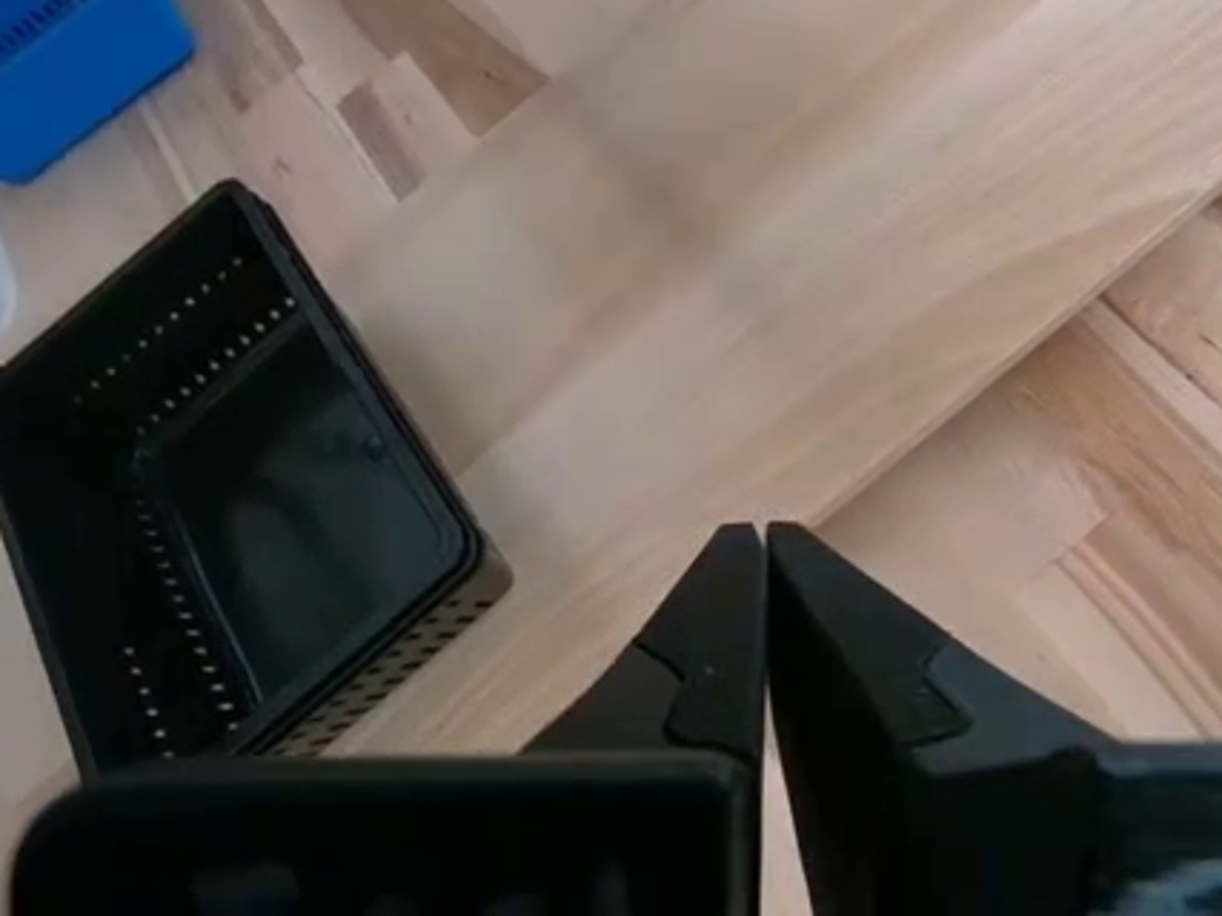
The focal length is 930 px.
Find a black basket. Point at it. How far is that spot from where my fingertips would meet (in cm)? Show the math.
Where the fingertips would meet: at (770, 562), depth ≈ 10.9 cm
Black basket: at (256, 562), depth ≈ 30.9 cm
Ahead = object depth − fingertip depth = 30.9 − 10.9 = 20.0 cm
Right of the fingertips ≈ -15.2 cm
Down from the fingertips ≈ 3.4 cm
Straight-line distance = √(ahead² + right² + down²) = √(20.0² + (-15.2)² + 3.4²) = 25.3 cm
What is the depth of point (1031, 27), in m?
0.31
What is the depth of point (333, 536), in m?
0.30
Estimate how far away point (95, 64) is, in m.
0.48
